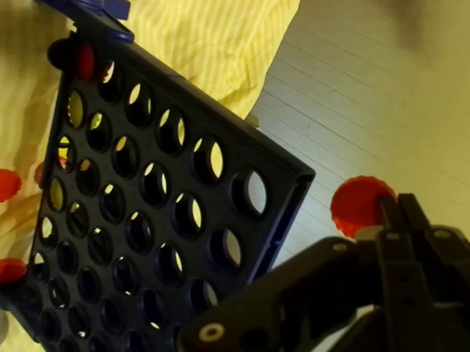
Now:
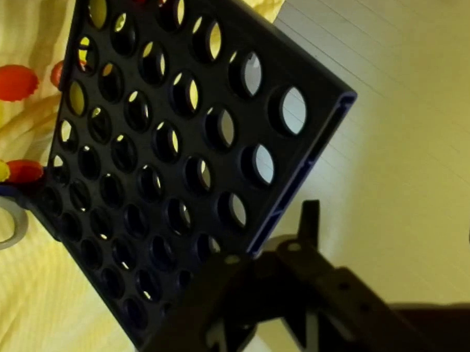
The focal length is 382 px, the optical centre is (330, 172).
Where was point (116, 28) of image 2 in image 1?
[91, 127]
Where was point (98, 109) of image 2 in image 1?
[76, 204]
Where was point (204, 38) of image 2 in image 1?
[172, 131]
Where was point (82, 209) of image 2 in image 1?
[61, 306]
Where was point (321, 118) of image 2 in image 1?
[281, 198]
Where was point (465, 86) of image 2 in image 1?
[454, 141]
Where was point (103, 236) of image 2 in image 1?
[81, 334]
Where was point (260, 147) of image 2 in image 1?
[228, 230]
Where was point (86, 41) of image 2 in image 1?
[65, 139]
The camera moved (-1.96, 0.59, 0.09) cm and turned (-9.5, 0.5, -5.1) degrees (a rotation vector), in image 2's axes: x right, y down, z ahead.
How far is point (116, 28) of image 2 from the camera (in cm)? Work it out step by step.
Match in image 1: (91, 127)
Lens distortion: small
Without the rotation = (91, 127) rotated by (9.5, -0.5, 5.1) degrees = (85, 38)
Disparity in x = 85 - 116 = -31 px
Pixels from centre = 85 - 330 = -245 px
Depth = (focal length * move right - pixels from centre * move ahead) / disparity = (382 * (-1.96) - (-245) * 0.09) / (-31) = (-748.72 - (-22.05)) / (-31) = -726.67 / (-31) = 23.4 cm
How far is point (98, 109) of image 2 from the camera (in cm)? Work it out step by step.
Match in image 1: (76, 204)
Lens distortion: small
Without the rotation = (76, 204) rotated by (9.5, -0.5, 5.1) degrees = (71, 117)
Disparity in x = 71 - 98 = -27 px
Pixels from centre = 71 - 330 = -259 px
Depth = (focal length * move right - pixels from centre * move ahead) / disparity = (382 * (-1.96) - (-259) * 0.09) / (-27) = (-748.72 - (-23.31)) / (-27) = -725.41 / (-27) = 26.9 cm
